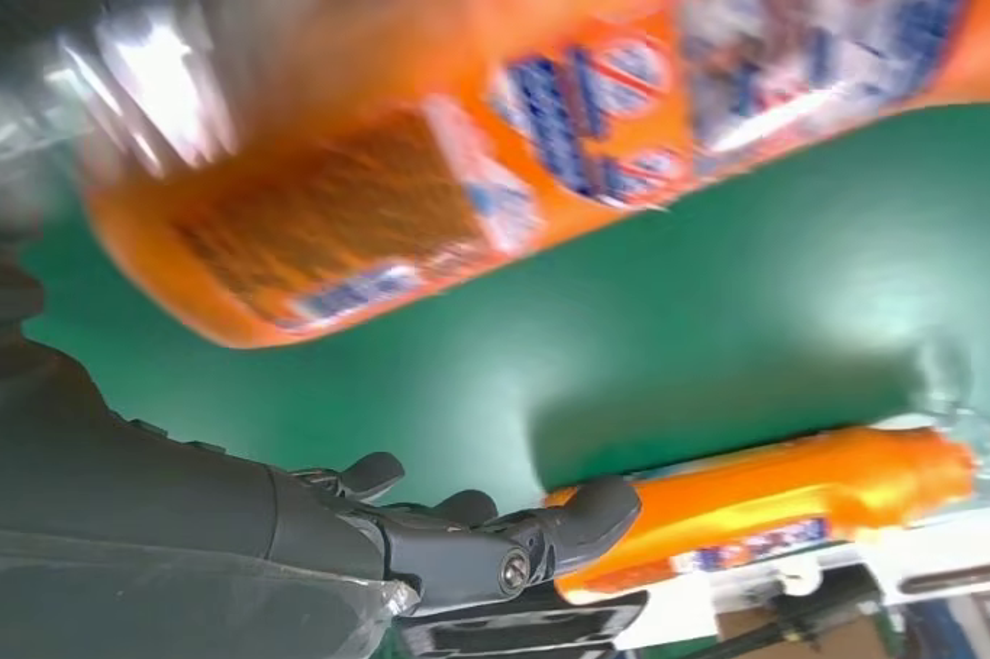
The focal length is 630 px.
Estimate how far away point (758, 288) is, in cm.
28.2
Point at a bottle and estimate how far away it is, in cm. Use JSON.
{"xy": [751, 506], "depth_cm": 39.3}
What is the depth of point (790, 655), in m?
0.93
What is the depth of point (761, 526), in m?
0.39
